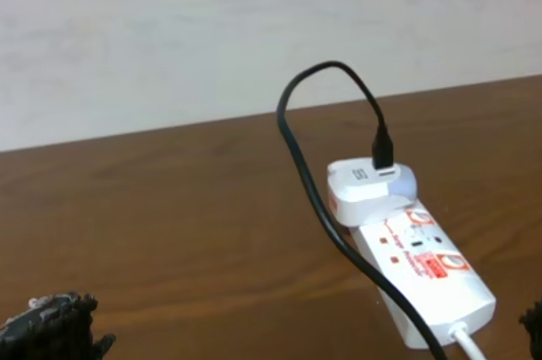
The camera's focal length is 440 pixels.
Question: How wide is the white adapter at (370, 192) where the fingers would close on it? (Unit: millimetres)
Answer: My estimate is 70 millimeters.

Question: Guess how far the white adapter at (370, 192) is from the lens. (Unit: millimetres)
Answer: It's about 338 millimeters away.

